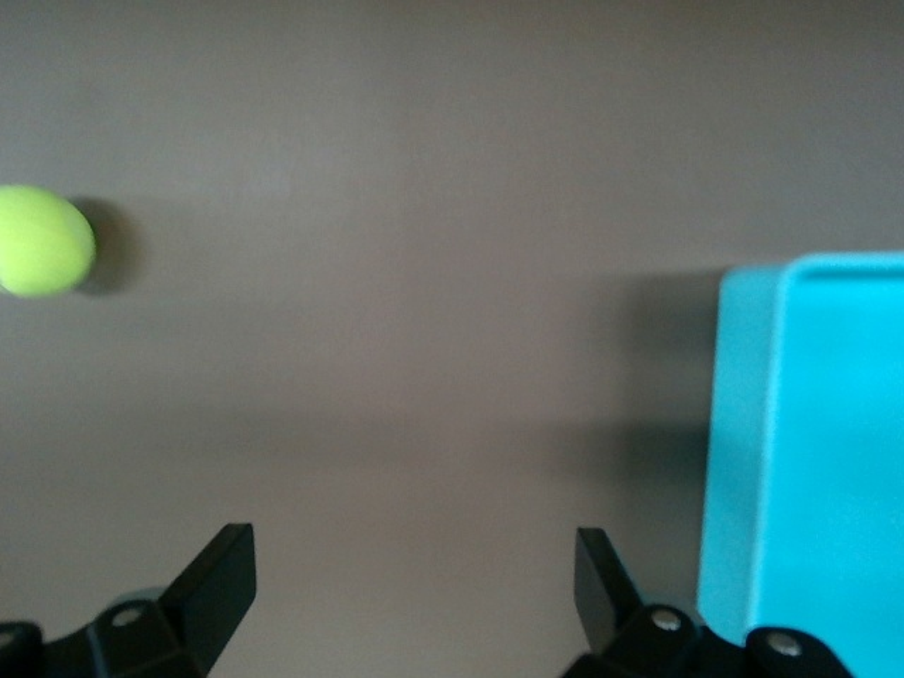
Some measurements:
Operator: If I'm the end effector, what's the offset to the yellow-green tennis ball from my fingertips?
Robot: left: 0.224m, up: 0.104m, forward: 0.164m
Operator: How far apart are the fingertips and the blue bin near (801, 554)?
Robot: 0.319m
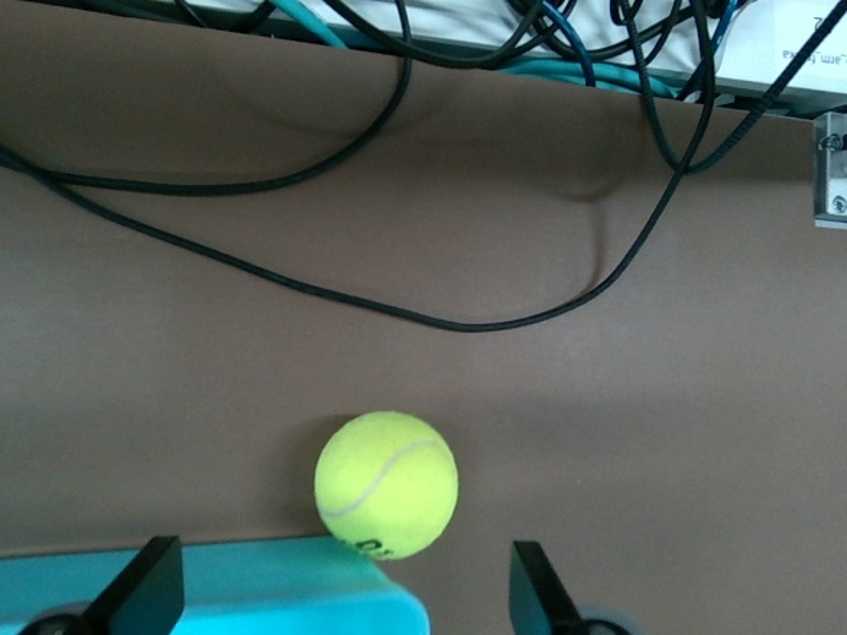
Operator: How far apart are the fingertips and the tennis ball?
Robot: 0.079m
